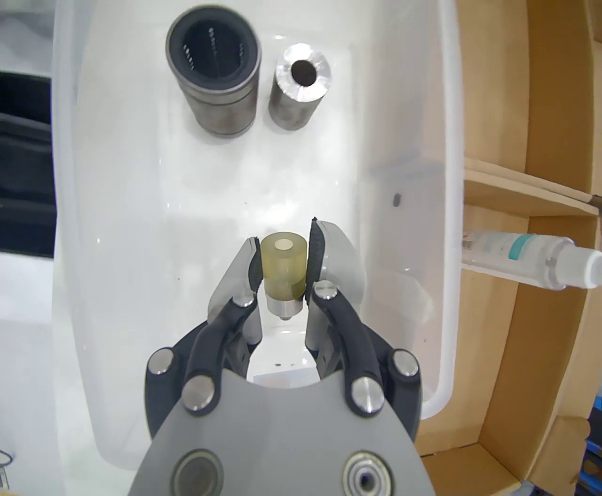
spatial distance the upright pale yellow cylinder seen at <283, 263> to the spot at <100, 154>:
7 in
spatial distance the spot at <315, 75> to the spot at <322, 24>:
3 in
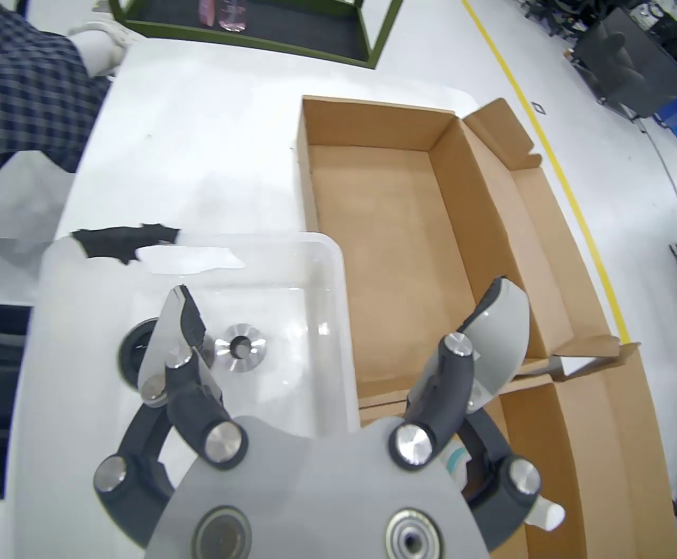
spatial distance the spot at <221, 384> to the spot at <109, 107>:
15 in
spatial distance the spot at <65, 269> to the spot at <262, 252>:
5 in
